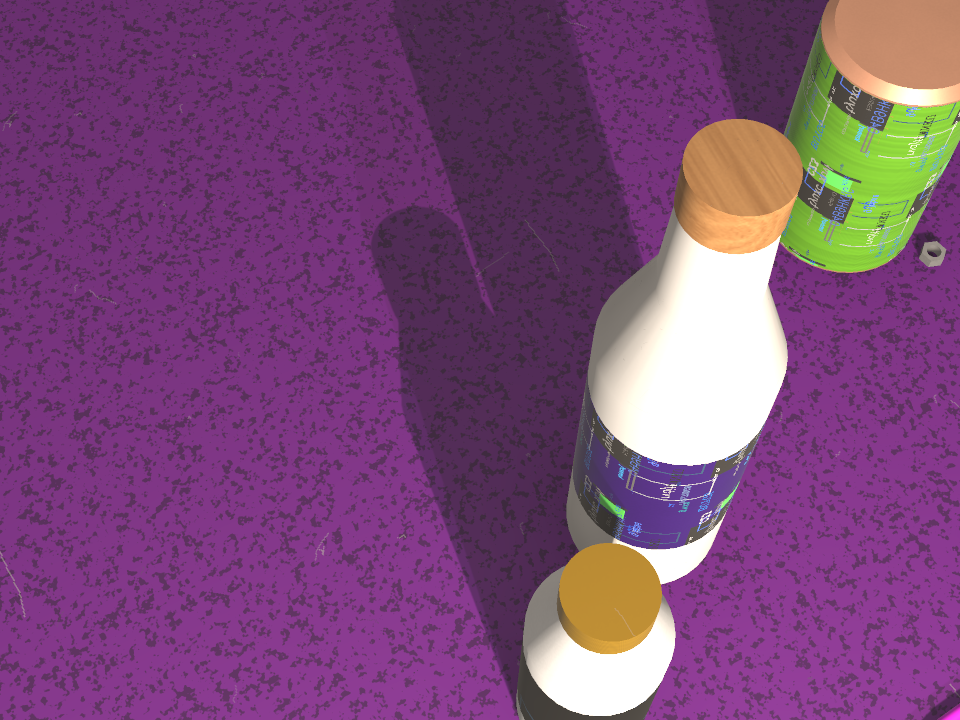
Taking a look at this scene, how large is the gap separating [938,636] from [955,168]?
223 mm

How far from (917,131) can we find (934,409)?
0.407ft

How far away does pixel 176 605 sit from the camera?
527mm

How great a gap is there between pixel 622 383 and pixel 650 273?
37mm

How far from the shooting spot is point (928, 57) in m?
0.500

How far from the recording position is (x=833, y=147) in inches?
20.94

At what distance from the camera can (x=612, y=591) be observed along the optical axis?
401mm

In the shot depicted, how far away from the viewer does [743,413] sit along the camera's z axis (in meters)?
0.409

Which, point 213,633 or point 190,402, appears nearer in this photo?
point 213,633

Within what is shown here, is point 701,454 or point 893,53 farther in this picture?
point 893,53

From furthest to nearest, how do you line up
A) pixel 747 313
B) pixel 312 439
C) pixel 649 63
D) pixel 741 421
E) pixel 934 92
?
pixel 649 63 → pixel 312 439 → pixel 934 92 → pixel 741 421 → pixel 747 313

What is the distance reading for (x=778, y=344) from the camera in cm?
40.8

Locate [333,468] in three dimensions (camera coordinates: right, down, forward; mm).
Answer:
(-59, 44, 555)

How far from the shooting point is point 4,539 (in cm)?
54.0

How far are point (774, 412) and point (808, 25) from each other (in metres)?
0.213

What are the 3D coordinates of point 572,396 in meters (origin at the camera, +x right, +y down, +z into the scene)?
(0.038, 0.015, 0.571)

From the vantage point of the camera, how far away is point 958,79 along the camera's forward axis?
49.6 cm
